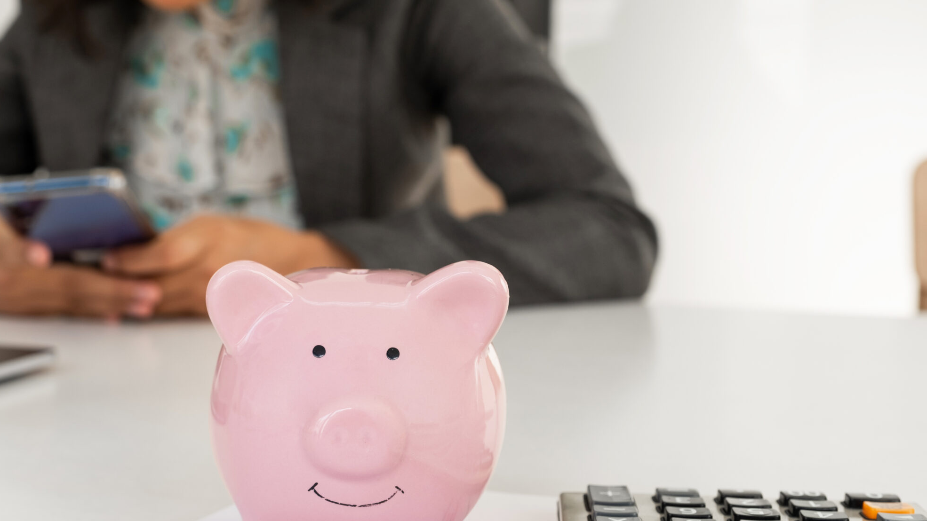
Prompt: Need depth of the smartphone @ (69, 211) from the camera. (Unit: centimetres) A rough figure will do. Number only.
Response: 78

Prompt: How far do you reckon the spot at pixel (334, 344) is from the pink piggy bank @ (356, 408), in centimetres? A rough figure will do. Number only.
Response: 2

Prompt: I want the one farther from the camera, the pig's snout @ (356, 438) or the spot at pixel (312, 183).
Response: spot at pixel (312, 183)

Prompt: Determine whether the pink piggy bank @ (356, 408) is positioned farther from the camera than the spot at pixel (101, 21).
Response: no

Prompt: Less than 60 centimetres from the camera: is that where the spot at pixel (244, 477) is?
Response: yes

